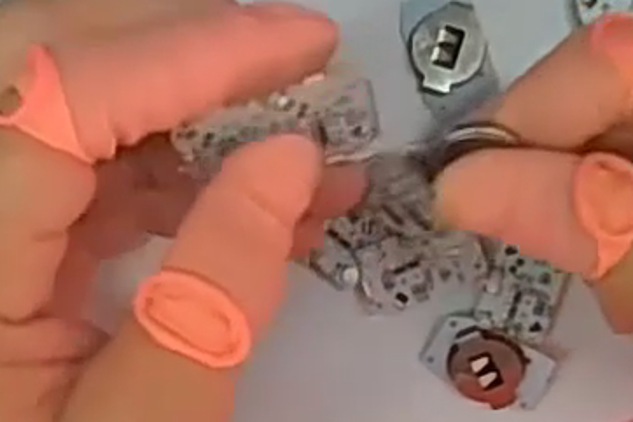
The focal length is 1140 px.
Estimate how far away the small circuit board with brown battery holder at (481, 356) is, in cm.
27.4
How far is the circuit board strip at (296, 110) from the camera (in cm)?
21.1
